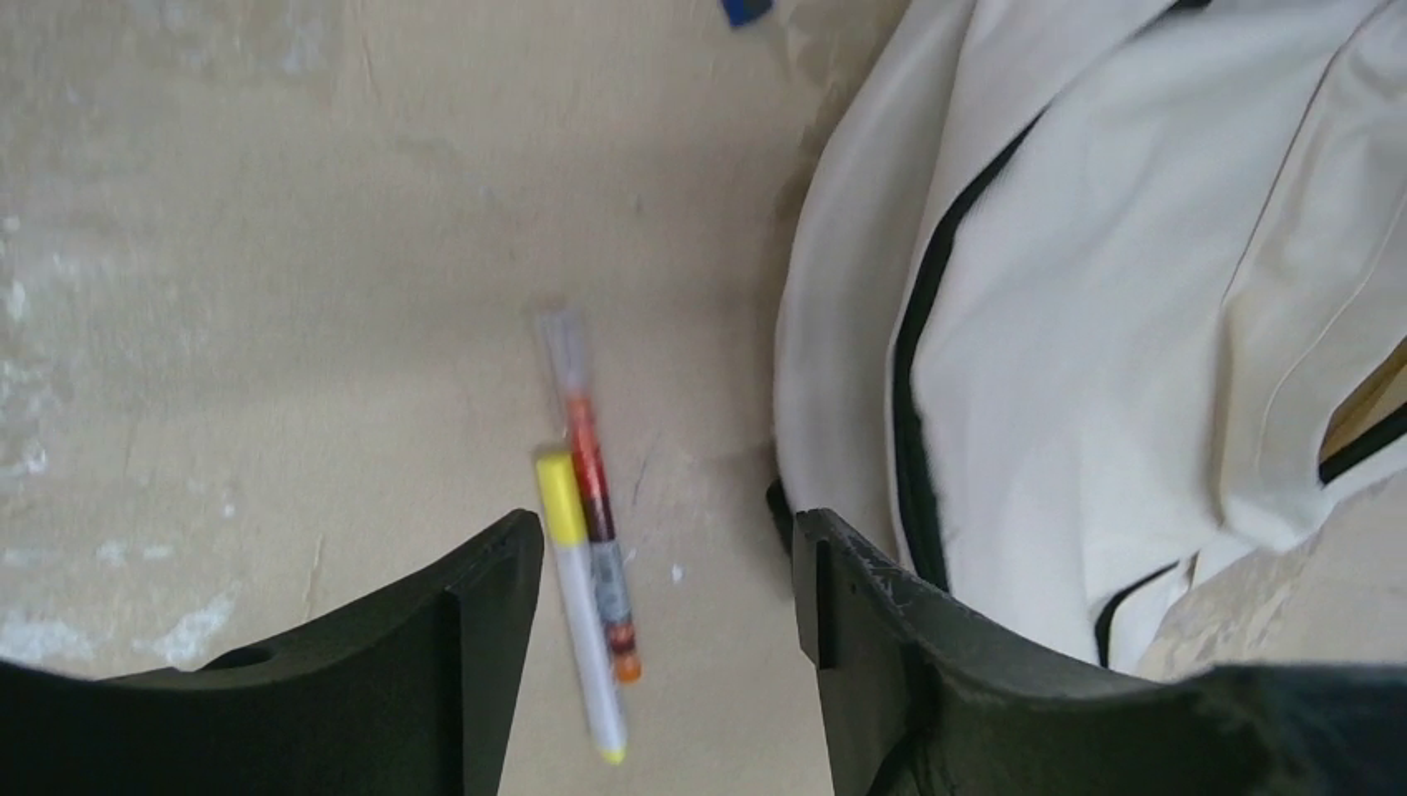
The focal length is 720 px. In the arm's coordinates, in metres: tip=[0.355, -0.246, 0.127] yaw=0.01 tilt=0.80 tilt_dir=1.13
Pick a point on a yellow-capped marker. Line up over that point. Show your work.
Yellow-capped marker: pixel (564, 514)
Going straight down, the gripper lands at: (559, 437)
Offset right in the image ≈ 0.000 m
Offset up in the image ≈ -0.026 m
Image right, in the arm's axes = (cos(yaw), sin(yaw)) = (cos(0.01), sin(0.01)) = (1.000, 0.010)
Image up, in the arm's axes = (-sin(yaw), cos(yaw)) = (-0.010, 1.000)
Move = offset right · image right + offset up · image up = 0.000 · (1.000, 0.010) + (-0.026) · (-0.010, 1.000) = (0.000, -0.026) m
Goal = tip + move = (0.355, -0.246) + (0.000, -0.026) = (0.355, -0.272) m
Distance to move = √(0.000² + (-0.026)²) = 0.026 m
Already lined up (within 0.02 m)? 0.026 ≥ 0.02, so no
